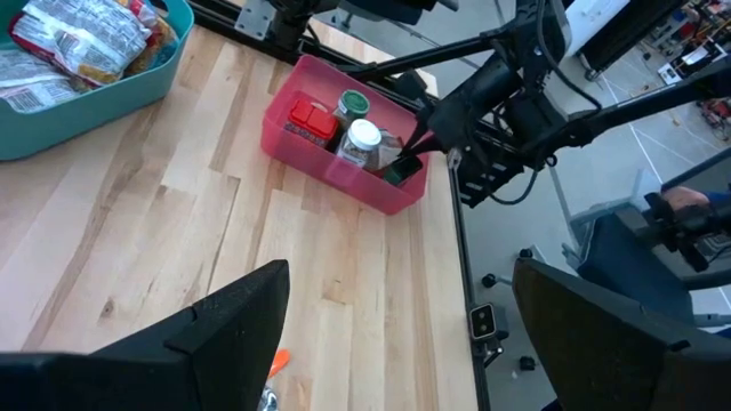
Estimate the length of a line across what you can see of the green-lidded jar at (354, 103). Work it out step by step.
Actual size ≈ 4.9 cm
Opposite edges: (336, 116), (365, 97)
Size in the image = sqrt((365 - 336)^2 + (116 - 97)^2) = 35 px
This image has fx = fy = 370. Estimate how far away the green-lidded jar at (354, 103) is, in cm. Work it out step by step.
Depth = focal length * actual size / size in the image = 370 * 4.9 / 35 = 51.8 cm
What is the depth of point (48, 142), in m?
0.394
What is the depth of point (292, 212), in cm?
51.1
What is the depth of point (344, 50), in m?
0.759
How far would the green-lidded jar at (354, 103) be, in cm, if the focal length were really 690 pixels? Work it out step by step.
Depth = focal length * actual size / size in the image = 690 * 4.9 / 35 = 96.6 cm
